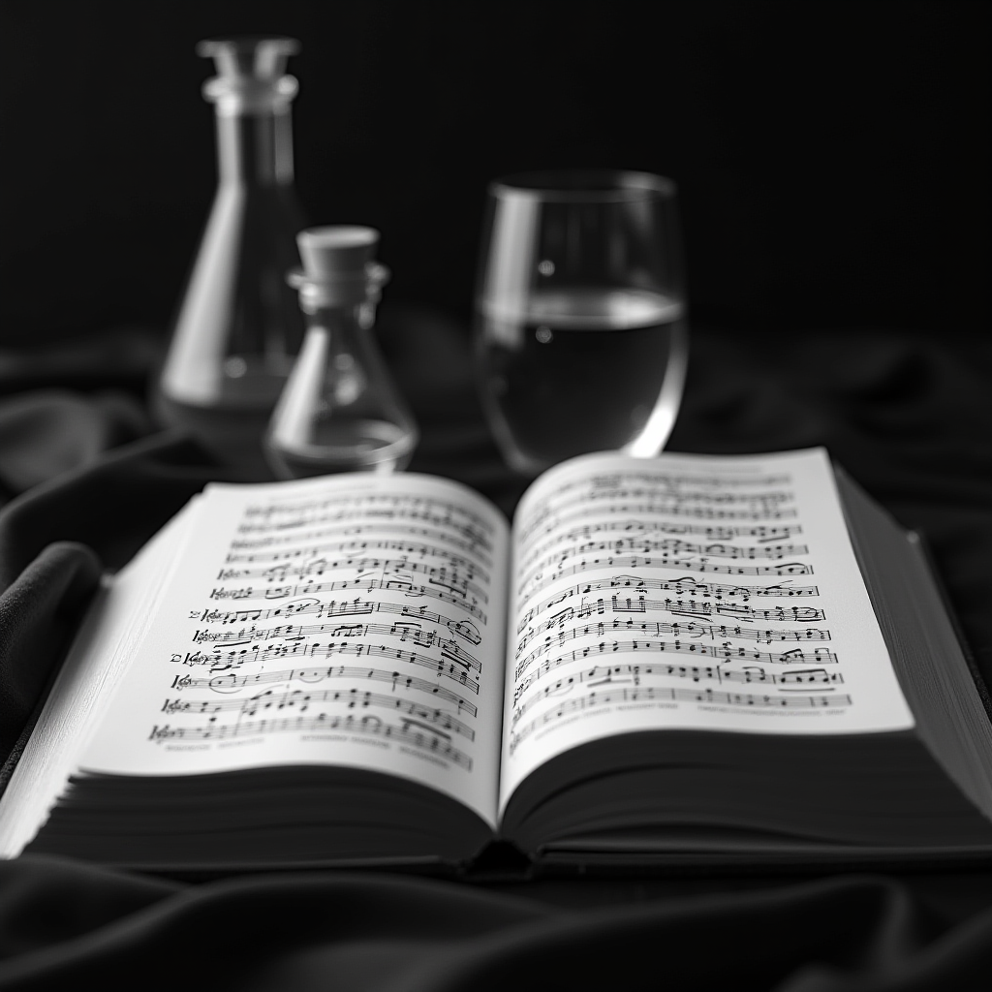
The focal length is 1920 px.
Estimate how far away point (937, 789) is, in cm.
60.0
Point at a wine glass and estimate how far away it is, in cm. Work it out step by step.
Pixel: (580, 317)
Opposite edges: (574, 453), (589, 170)
Size in pixels = √((589 − 574)² + (453 − 170)²) = 283 px
Actual size ≈ 12.3 cm
Depth = focal length × actual size / size in pixels = 1920 × 12.3 / 283 = 83.4 cm
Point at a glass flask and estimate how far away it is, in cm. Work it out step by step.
Pixel: (240, 263)
Opposite edges: (222, 460), (261, 38)
Size in pixels = √((261 − 222)² + (460 − 38)²) = 424 px
Actual size ≈ 19.8 cm
Depth = focal length × actual size / size in pixels = 1920 × 19.8 / 424 = 89.7 cm
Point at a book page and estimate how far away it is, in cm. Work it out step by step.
Pixel: (324, 638)
Opposite edges: (118, 690), (505, 594)
Size in pixels = √((505 − 118)² + (690 − 594)²) = 399 px
Actual size ≈ 13.6 cm
Depth = focal length × actual size / size in pixels = 1920 × 13.6 / 399 = 65.4 cm
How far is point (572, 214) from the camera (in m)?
0.82
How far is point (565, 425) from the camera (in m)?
0.84
